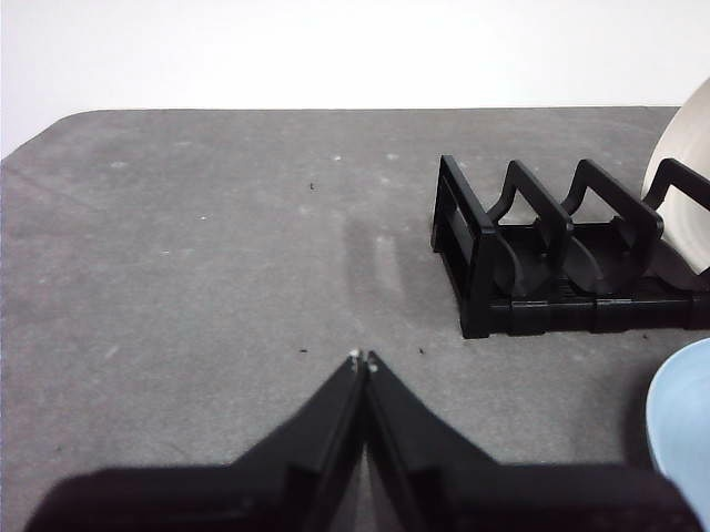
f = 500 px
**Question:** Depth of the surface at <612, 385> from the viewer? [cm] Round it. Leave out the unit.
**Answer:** 29

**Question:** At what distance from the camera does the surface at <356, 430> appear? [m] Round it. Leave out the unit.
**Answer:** 0.11

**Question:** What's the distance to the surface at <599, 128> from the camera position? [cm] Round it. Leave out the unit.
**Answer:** 68

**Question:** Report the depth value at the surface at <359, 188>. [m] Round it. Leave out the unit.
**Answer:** 0.50

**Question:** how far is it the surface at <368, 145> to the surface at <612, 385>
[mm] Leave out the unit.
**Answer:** 407

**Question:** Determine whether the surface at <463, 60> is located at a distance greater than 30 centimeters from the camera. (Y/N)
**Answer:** Y

